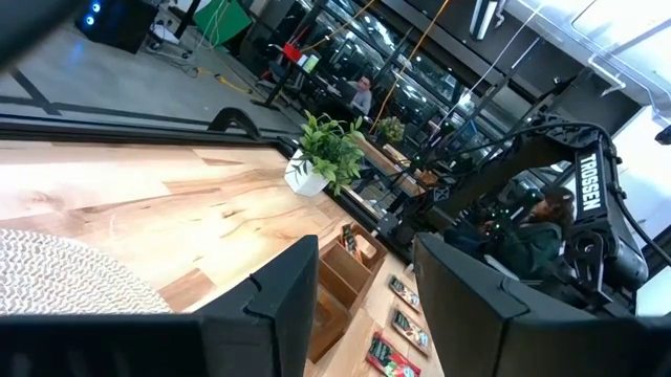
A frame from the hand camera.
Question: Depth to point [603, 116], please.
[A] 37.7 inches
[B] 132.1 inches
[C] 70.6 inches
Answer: [B] 132.1 inches

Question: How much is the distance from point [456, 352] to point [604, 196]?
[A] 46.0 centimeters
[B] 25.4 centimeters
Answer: [A] 46.0 centimeters

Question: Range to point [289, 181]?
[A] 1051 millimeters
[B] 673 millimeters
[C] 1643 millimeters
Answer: [B] 673 millimeters

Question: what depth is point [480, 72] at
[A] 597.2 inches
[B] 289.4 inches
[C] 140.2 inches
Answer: [C] 140.2 inches

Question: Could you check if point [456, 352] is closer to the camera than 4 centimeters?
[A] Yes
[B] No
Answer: [B] No

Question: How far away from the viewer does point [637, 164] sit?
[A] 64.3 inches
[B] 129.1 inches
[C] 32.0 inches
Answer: [B] 129.1 inches

